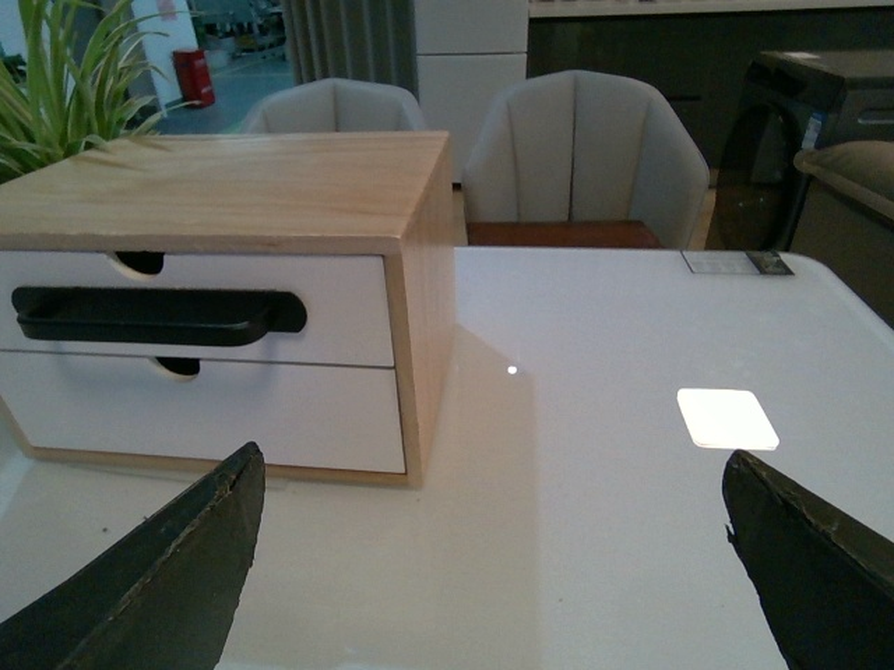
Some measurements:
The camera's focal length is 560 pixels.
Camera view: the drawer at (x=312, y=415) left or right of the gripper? left
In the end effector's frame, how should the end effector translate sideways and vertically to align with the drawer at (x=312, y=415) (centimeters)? 10.7 centimeters to the left, 18.0 centimeters down
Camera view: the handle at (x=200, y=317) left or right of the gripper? left
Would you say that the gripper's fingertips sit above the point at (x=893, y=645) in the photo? yes
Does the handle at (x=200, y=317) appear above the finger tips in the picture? yes
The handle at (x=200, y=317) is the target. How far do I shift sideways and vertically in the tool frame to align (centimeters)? 16.0 centimeters to the left, 8.7 centimeters down
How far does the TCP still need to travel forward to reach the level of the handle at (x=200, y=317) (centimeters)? about 22.4 centimeters
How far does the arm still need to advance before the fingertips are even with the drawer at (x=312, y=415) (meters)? about 0.248 meters
